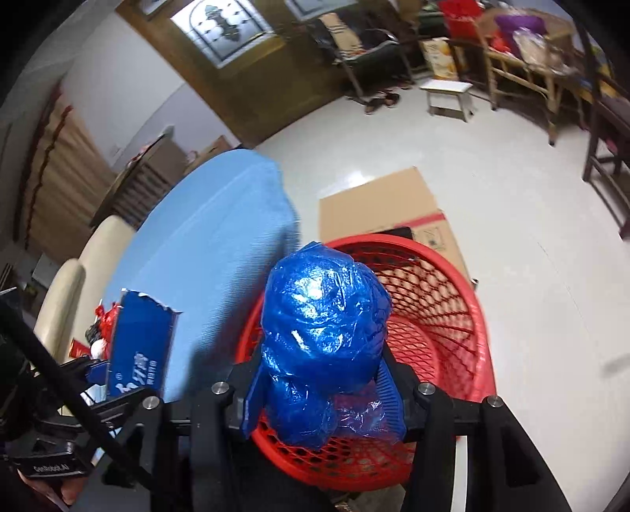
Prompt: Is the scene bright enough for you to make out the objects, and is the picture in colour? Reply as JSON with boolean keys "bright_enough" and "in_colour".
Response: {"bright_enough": true, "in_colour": true}

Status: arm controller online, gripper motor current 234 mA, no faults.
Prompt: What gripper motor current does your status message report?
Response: 234 mA

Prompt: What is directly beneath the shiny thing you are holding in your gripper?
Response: A red plastic basket

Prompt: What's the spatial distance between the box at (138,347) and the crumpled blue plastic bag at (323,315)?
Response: Roughly 114mm.

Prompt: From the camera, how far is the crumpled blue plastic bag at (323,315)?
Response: Roughly 92mm.

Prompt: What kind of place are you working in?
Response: A room in a home

